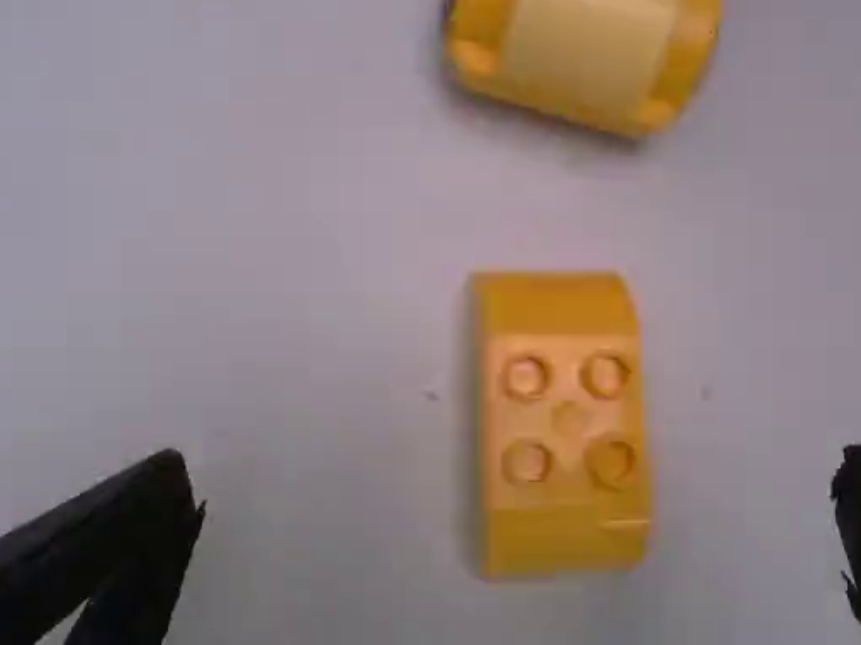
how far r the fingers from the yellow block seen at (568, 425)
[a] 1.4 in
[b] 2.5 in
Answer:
[a]
